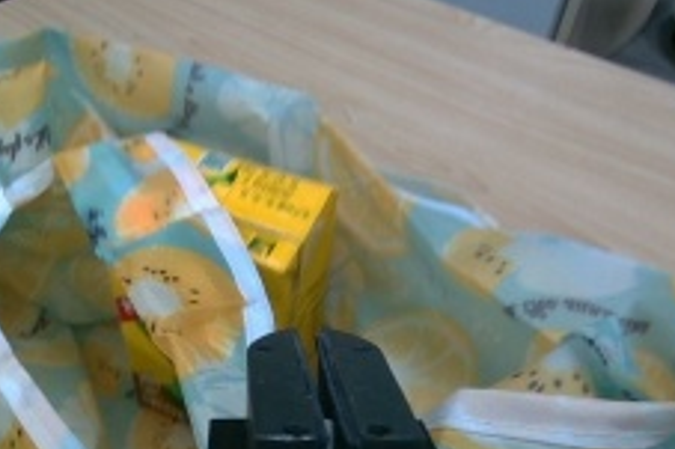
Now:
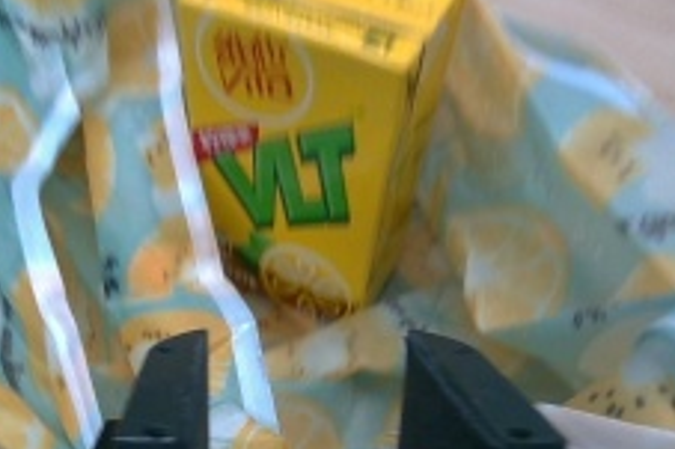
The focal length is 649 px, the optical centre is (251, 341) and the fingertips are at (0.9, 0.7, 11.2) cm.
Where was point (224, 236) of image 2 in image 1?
[151, 377]
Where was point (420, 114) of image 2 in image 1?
[310, 285]
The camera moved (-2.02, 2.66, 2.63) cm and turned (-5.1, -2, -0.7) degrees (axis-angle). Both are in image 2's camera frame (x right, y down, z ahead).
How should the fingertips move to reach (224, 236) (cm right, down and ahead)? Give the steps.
In image 1: (151, 377)
Lens distortion: small
Without the rotation = (151, 377) rotated by (5.1, 2, 0.7) degrees = (174, 318)
Shift in y = 318 − 236 = 82 px
Pixels from centre = 318 − 341 = -23 px
Depth = (focal length × move down − pixels from centre × move ahead) / shift = (649 × 2.66 − (-23) × 2.63) / 82 = (1726.34 − (-60.49)) / 82 = 1786.83 / 82 = 21.8 cm
Right of the camera = (x − centre x) × depth / focal length = (224 − 251) × 21.8 / 649 = -0.9 cm
Down from the camera = (y − centre y) × depth / focal length = (236 − 341) × 21.8 / 649 = -3.5 cm
From the fingertips = (right, down, depth) − fingertips = (-0.9, -3.5, 21.8) − (0.9, 0.7, 11.2) = (-1.8, -4.2, 10.6) cm
Would closing now pinch that exact spot? no
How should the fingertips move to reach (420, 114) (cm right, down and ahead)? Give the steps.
In image 1: (310, 285)
Lens distortion: small
Without the rotation = (310, 285) rotated by (5.1, 2, 0.7) degrees = (335, 227)
Shift in y = 227 − 114 = 113 px
Pixels from centre = 227 − 341 = -114 px
Depth = (focal length × move down − pixels from centre × move ahead) / shift = (649 × 2.66 − (-114) × 2.63) / 113 = (1726.34 − (-299.82)) / 113 = 2026.16 / 113 = 17.9 cm
Right of the camera = (x − centre x) × depth / focal length = (420 − 251) × 17.9 / 649 = 4.7 cm
Down from the camera = (y − centre y) × depth / focal length = (114 − 341) × 17.9 / 649 = -6.3 cm
From the fingertips = (right, down, depth) − fingertips = (4.7, -6.3, 17.9) − (0.9, 0.7, 11.2) = (3.8, -7.0, 6.7) cm
Would closing now pinch that exact spot? no
